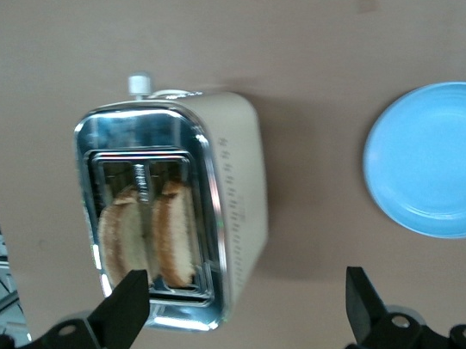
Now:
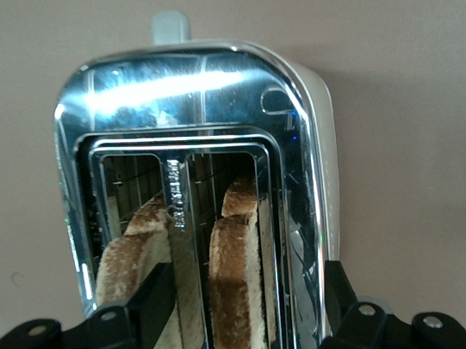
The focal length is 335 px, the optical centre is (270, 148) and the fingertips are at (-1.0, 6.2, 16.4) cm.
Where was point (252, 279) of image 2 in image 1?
[177, 225]
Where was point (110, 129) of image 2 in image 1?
[104, 148]
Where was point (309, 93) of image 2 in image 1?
[210, 128]
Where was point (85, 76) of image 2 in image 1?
[91, 118]
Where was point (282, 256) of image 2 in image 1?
[197, 214]
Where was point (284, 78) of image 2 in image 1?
[194, 124]
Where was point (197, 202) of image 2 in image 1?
[155, 186]
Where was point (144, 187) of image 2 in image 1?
[127, 178]
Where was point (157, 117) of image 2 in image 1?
[129, 142]
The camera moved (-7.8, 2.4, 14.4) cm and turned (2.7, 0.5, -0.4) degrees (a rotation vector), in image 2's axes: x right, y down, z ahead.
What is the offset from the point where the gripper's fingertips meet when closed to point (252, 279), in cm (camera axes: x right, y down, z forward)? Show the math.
Same point in image 1: (177, 225)
Lens distortion: small
Without the rotation = (177, 225) rotated by (-2.7, -0.5, 0.4) degrees = (172, 241)
Shift in x = 172 - 252 = -80 px
Pixels from centre = 172 - 270 = -98 px
Depth = (focal length * move right - pixels from centre * move ahead) / shift = (335 * (-7.8) - (-98) * 14.4) / (-80) = (-2613 - (-1411.2)) / (-80) = -1201.8 / (-80) = 15.0 cm
Right of the camera = (x - centre x) * depth / focal length = (252 - 270) * 15.0 / 335 = -0.8 cm
Down from the camera = (y - centre y) * depth / focal length = (279 - 148) * 15.0 / 335 = 5.9 cm
From the fingertips = (right, down, depth) - fingertips = (-0.8, 5.9, 15.0) - (-1.0, 6.2, 16.4) = (0.2, -0.3, -1.4) cm
Between the fingers? yes
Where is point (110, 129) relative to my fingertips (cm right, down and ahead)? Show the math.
Same point in image 1: (104, 148)
Lens distortion: small
Without the rotation = (104, 148) rotated by (-2.7, -0.5, 0.4) degrees = (100, 163)
Shift in y = 163 - 129 = 34 px
Pixels from centre = 163 - 148 = 15 px
Depth = (focal length * move down - pixels from centre * move ahead) / shift = (335 * 2.4 - 15 * 14.4) / 34 = (804 - 216) / 34 = 588 / 34 = 17.3 cm
Right of the camera = (x - centre x) * depth / focal length = (110 - 270) * 17.3 / 335 = -8.3 cm
Down from the camera = (y - centre y) * depth / focal length = (129 - 148) * 17.3 / 335 = -1.0 cm
From the fingertips = (right, down, depth) - fingertips = (-8.3, -1.0, 17.3) - (-1.0, 6.2, 16.4) = (-7.3, -7.2, 0.9) cm
Between the fingers? no
